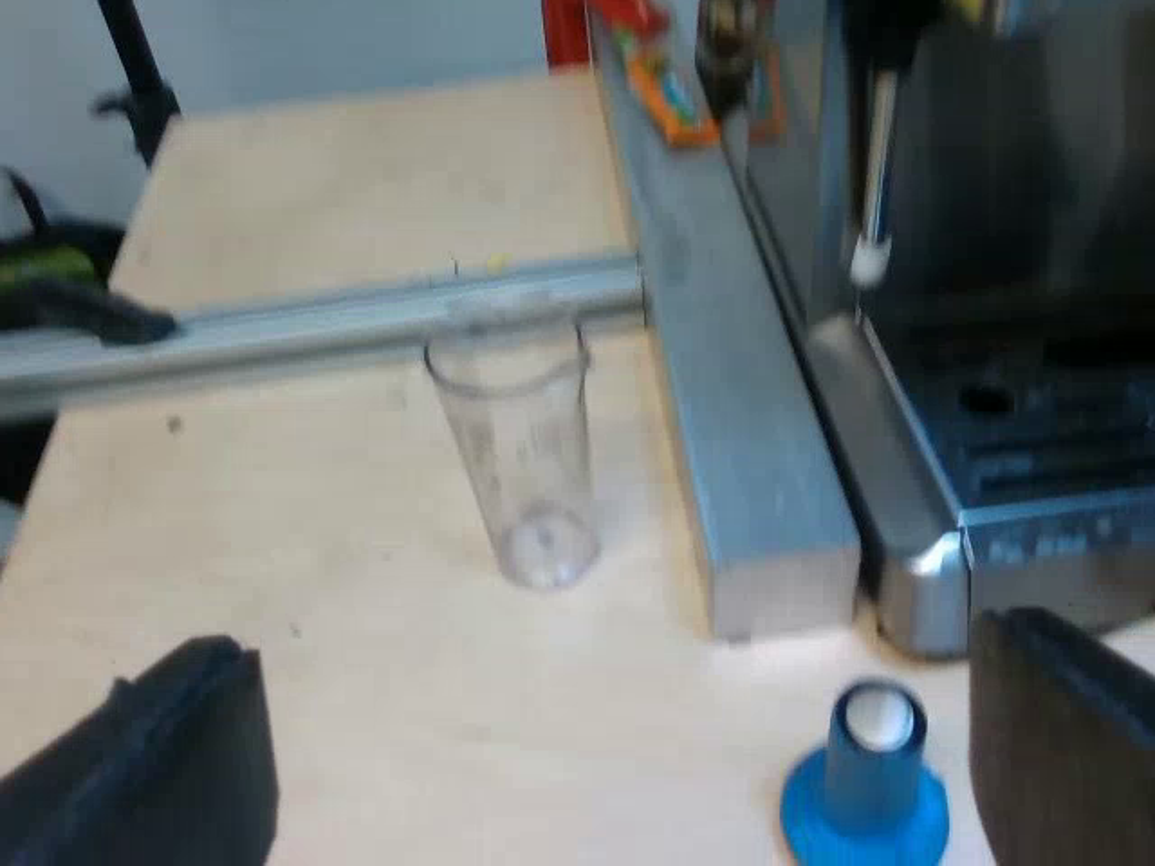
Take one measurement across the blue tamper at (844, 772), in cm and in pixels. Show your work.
True span ≈ 4.3 cm
Edge pixels: (789, 772), (933, 772)
Span in the image = 933 - 789 = 144 px
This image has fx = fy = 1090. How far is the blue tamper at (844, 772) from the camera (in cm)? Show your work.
Distance = focal length × true span / span in the image = 1090 × 4.3 / 144 = 32.5 cm
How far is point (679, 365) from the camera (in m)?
0.427
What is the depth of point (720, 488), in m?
0.379
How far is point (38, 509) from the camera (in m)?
0.476
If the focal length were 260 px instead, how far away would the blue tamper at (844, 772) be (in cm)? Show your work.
Distance = focal length × true span / span in the image = 260 × 4.3 / 144 = 7.8 cm
